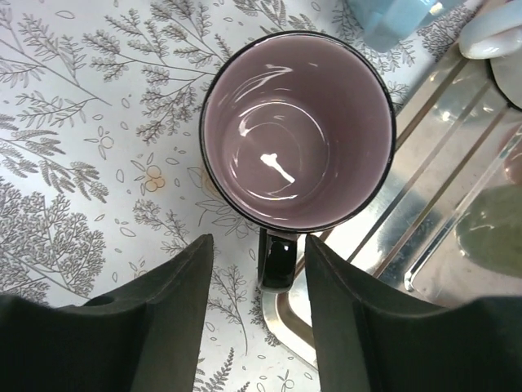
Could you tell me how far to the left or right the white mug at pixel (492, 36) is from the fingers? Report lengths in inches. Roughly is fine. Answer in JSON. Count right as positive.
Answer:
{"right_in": 6}
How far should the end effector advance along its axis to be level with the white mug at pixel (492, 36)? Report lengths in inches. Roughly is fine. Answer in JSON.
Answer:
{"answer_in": 5}
